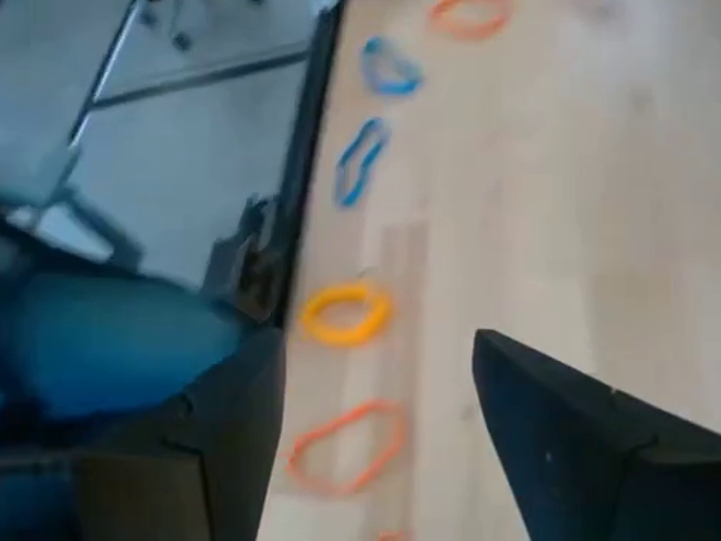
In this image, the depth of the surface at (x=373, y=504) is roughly 26.7 cm.
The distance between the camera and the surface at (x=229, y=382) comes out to 7.7 cm.
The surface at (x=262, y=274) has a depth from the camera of 32.0 cm.
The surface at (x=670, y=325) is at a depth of 26.0 cm.
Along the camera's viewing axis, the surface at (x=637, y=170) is 30.4 cm out.
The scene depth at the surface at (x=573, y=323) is 27.6 cm.
